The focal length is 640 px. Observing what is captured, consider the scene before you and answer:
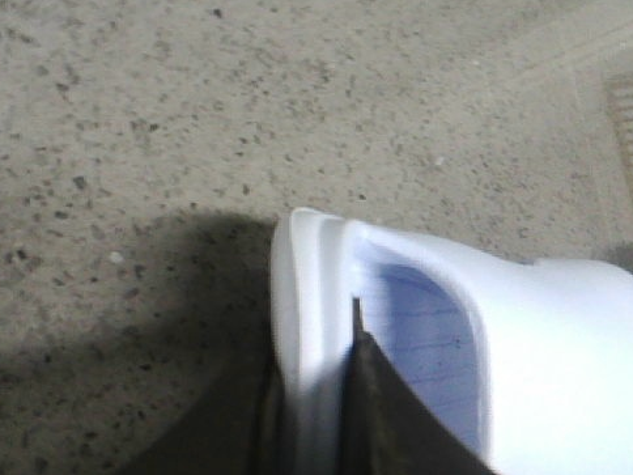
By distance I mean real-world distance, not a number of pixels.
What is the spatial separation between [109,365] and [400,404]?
2.84 inches

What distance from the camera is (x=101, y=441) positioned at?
133mm

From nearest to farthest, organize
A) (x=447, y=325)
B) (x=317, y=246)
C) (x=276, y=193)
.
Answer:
1. (x=317, y=246)
2. (x=447, y=325)
3. (x=276, y=193)

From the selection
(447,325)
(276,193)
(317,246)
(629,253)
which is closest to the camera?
(317,246)

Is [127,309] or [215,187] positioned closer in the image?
[127,309]

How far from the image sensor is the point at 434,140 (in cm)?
25.3

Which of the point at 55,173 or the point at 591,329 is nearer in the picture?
the point at 55,173

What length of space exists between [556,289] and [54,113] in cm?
13.6

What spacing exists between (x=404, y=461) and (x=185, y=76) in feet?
0.416

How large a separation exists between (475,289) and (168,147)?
84 mm

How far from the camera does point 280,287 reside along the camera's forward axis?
12.5 cm

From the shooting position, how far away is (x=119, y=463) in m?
0.134

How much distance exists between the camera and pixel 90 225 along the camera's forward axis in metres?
0.143

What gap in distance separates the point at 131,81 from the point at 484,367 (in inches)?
4.31

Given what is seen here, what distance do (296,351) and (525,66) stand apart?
268mm

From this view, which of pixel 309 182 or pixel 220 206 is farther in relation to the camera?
pixel 309 182

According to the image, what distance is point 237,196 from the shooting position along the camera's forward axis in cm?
17.4

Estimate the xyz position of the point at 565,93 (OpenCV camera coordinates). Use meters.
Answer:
(0.140, -0.081, 0.362)

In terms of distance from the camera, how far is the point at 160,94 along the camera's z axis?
16.4 cm

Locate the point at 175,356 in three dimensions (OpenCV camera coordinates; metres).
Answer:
(-0.033, 0.028, 0.149)

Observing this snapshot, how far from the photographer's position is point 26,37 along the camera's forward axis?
143 mm

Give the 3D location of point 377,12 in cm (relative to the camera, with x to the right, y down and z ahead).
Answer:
(2.3, -8.6, 24.6)

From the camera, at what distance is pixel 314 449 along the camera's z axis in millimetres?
109
